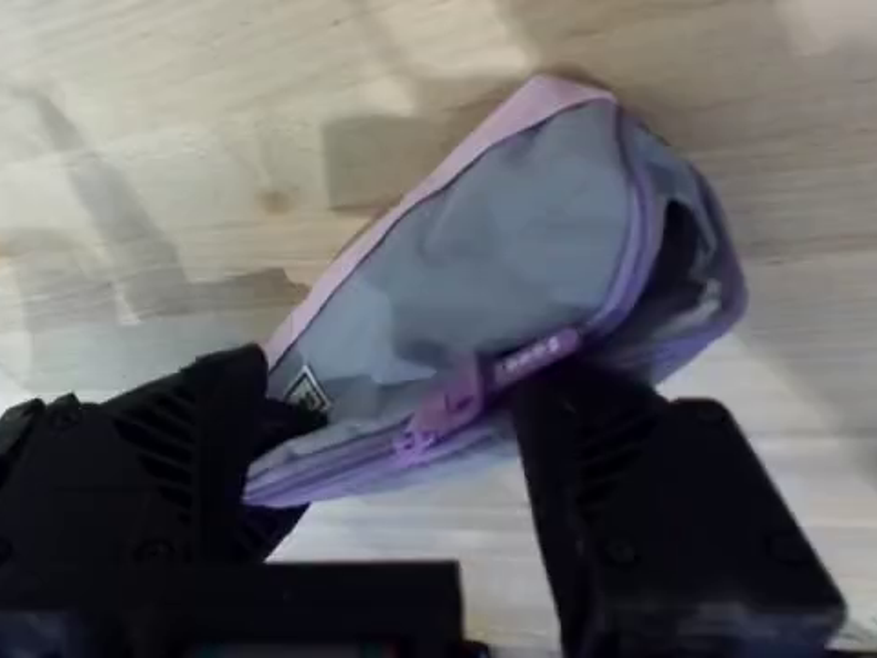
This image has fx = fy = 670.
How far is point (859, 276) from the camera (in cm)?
23.5
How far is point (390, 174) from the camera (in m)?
0.263
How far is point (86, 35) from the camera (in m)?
0.265
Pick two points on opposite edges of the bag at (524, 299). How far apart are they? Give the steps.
Physical size ≈ 16.9 cm
Edges: (306, 501), (678, 158)
Apparent size = √((678 - 306)² + (501 - 158)²) = 506 px
